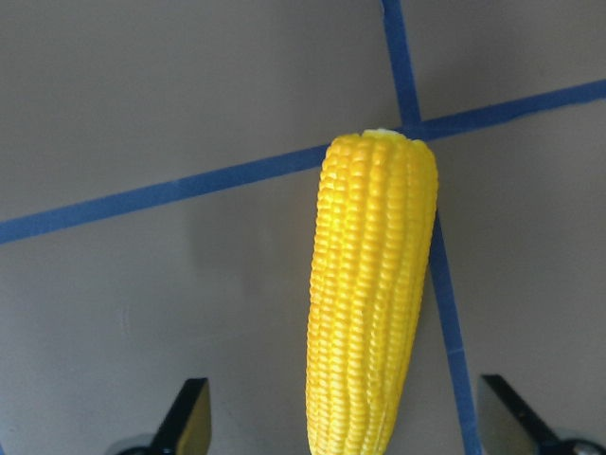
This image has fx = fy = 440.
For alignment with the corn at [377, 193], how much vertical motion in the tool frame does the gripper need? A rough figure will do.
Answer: up: 0.07 metres
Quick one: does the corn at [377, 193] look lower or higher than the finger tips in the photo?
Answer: higher
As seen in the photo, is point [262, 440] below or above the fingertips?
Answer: below
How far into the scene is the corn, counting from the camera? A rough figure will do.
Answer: 0.17 metres
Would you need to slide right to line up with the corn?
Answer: yes
